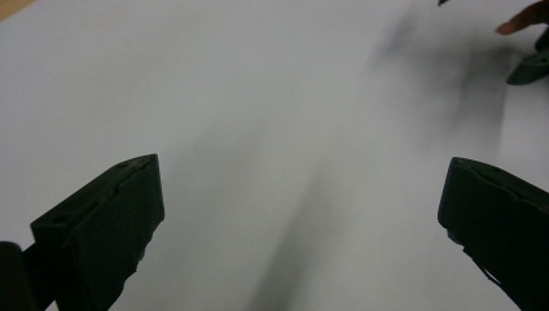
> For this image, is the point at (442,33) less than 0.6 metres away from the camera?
yes
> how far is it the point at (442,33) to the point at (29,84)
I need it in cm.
39 centimetres
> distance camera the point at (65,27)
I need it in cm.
26 centimetres
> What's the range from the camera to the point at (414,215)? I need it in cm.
20 centimetres
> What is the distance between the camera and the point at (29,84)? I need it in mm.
226 millimetres
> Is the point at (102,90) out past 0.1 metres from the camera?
yes
